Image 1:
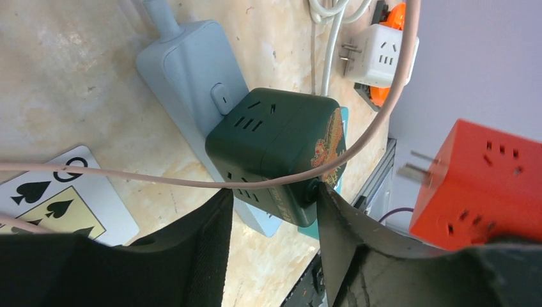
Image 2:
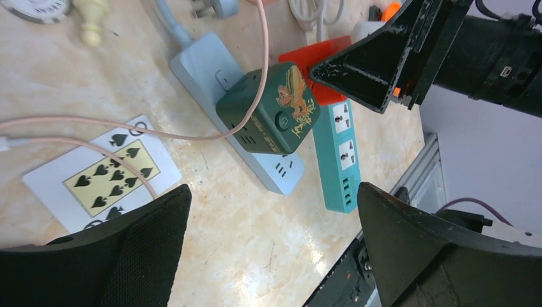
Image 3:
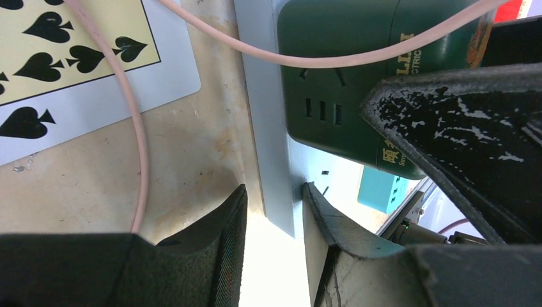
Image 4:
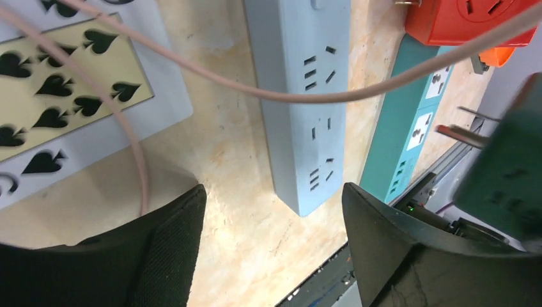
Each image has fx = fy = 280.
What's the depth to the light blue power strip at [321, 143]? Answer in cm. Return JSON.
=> {"result_cm": 16.2}
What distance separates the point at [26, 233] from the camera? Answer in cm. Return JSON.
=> {"result_cm": 10.5}
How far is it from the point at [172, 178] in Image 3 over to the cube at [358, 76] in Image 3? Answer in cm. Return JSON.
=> {"result_cm": 8.6}
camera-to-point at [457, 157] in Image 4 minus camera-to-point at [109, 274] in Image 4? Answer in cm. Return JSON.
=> {"result_cm": 48.7}
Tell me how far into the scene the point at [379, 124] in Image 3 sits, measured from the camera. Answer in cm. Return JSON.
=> {"result_cm": 8.4}
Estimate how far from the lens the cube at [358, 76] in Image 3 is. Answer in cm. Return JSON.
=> {"result_cm": 8.8}
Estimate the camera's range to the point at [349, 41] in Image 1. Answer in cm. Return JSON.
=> {"result_cm": 33.8}
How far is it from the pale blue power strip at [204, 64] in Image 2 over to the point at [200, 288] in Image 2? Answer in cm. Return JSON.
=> {"result_cm": 20.4}
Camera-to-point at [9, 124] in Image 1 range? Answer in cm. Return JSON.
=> {"result_cm": 10.6}
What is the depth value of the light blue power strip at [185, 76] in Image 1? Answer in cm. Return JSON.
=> {"result_cm": 13.4}
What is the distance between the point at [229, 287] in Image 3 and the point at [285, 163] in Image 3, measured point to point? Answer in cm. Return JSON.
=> {"result_cm": 7.0}
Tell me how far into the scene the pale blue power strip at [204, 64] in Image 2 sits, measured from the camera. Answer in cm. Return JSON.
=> {"result_cm": 22.6}
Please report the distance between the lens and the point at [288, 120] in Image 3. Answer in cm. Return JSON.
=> {"result_cm": 12.0}
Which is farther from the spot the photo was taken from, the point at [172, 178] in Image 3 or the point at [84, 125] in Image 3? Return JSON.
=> {"result": "point at [172, 178] in Image 3"}
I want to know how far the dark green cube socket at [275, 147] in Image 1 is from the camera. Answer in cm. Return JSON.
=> {"result_cm": 12.9}
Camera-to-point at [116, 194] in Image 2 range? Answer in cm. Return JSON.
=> {"result_cm": 20.9}
